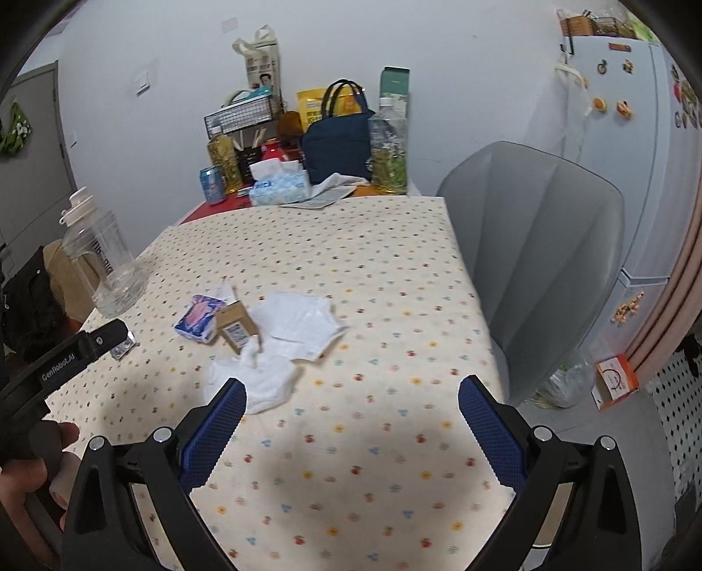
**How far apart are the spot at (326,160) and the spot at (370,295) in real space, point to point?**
45.8 cm.

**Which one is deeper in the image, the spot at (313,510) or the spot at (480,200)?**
The spot at (480,200).

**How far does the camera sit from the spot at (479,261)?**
61.1 cm.

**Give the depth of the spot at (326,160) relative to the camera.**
61.3 cm.

